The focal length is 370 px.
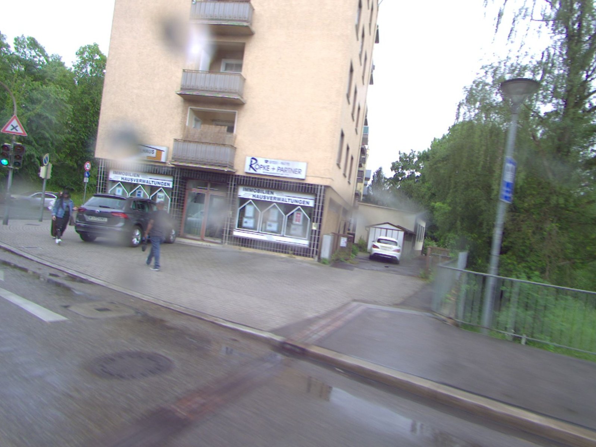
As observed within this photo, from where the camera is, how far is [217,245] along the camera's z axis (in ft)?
52.3

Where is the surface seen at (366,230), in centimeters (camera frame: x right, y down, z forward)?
(602, 63, 3196)

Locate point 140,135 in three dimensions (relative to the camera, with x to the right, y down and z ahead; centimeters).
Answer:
(-704, -380, 1688)

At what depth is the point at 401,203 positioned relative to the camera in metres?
54.7

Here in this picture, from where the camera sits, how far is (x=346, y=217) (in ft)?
77.7

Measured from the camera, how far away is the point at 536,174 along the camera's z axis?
744 inches

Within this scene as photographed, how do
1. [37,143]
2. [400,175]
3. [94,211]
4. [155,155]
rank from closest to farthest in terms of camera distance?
[94,211], [155,155], [37,143], [400,175]

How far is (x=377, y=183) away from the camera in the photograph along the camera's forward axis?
55.9 meters

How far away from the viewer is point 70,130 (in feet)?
158

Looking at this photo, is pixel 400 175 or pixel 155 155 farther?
pixel 400 175

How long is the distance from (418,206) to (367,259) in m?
34.6

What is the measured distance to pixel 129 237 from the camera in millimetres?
12100

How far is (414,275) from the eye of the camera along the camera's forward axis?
16258mm

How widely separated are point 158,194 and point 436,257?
582 inches

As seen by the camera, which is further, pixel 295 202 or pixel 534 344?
pixel 534 344

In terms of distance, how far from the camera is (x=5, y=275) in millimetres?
7094

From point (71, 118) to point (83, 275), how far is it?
49.0 metres

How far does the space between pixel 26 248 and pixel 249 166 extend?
8.07 meters

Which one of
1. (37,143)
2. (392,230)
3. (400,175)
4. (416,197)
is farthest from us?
(400,175)

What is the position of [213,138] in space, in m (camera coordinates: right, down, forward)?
(-3.50, -3.42, 15.56)

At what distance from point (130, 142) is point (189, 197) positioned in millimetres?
3408

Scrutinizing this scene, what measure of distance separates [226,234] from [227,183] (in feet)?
6.92
